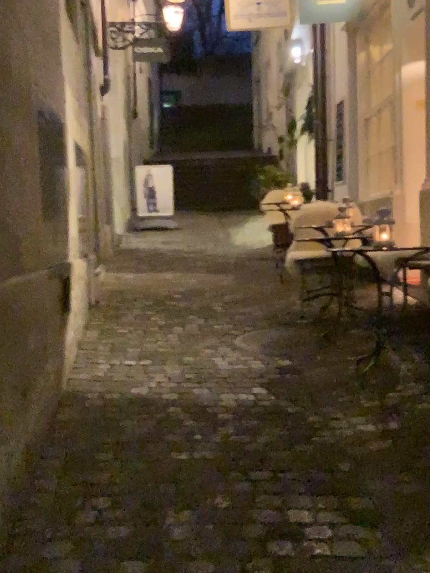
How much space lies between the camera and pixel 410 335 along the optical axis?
484cm

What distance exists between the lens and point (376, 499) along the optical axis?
2745mm

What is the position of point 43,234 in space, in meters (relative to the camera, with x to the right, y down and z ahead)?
(-0.79, -0.24, 3.43)

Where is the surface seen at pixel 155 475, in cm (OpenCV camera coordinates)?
(-23, 74, 292)

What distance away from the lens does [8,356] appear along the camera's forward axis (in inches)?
97.5

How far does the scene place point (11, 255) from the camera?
2.68 m

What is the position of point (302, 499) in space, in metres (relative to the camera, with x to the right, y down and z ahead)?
(0.32, 0.78, 2.74)

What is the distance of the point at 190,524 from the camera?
2.53 m

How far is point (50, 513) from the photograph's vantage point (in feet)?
8.42

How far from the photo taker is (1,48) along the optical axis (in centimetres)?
260

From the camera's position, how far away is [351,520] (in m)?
2.59

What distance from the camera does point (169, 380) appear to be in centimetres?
418

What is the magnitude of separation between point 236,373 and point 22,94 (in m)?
2.06
